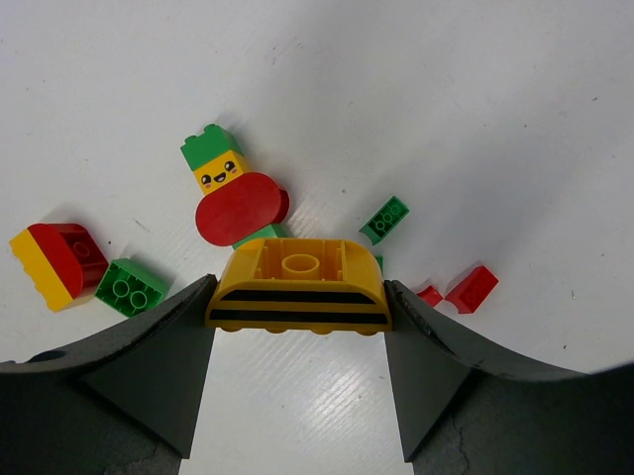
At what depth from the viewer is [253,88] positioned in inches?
11.42

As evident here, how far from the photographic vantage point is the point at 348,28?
280mm

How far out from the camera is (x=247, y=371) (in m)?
0.301

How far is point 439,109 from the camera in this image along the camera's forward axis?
27.6 centimetres

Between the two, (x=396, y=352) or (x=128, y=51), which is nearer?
(x=396, y=352)

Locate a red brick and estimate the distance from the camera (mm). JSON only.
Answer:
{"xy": [473, 289], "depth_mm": 267}

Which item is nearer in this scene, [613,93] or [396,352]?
[396,352]

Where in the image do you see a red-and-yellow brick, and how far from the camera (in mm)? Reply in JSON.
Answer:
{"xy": [54, 261], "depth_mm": 281}

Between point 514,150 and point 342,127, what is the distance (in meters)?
0.123

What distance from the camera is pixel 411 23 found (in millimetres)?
275

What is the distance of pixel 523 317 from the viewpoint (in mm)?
277

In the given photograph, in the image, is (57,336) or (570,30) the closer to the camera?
(570,30)

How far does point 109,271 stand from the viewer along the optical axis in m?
0.286

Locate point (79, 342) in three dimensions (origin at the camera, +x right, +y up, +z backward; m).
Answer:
(-0.051, -0.022, -0.084)

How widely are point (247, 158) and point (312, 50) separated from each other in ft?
0.304

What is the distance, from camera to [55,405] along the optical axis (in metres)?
0.057

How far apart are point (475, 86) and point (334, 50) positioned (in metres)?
0.105

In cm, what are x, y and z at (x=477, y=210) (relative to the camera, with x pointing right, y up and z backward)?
(11.6, 2.1, -27.7)

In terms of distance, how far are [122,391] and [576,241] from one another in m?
0.296
